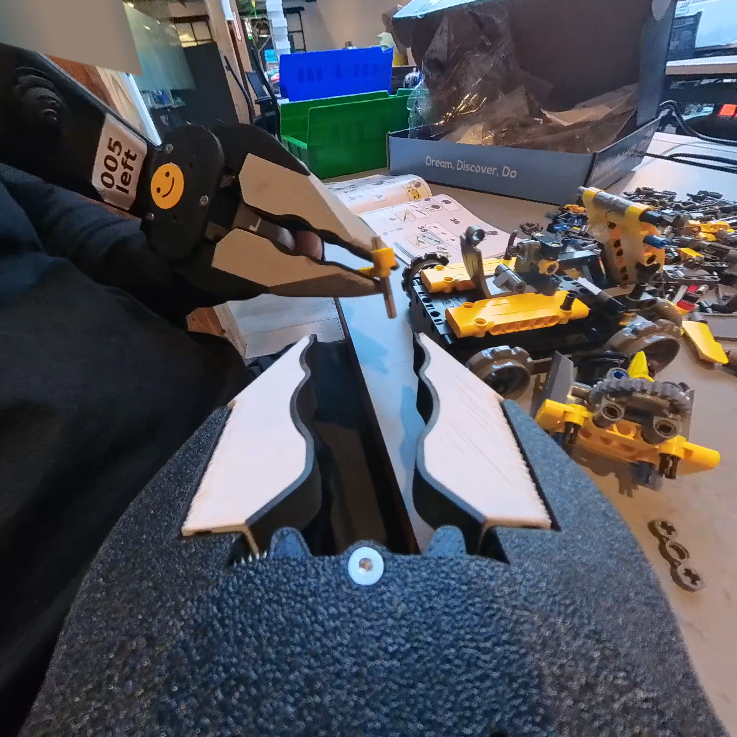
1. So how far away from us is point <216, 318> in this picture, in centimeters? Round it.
around 100 cm
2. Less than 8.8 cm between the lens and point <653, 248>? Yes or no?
no
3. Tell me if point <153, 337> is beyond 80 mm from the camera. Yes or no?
yes
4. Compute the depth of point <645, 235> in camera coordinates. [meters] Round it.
around 0.16 m
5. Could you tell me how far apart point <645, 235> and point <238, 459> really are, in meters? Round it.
around 0.21 m
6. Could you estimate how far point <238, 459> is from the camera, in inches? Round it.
around 3 in
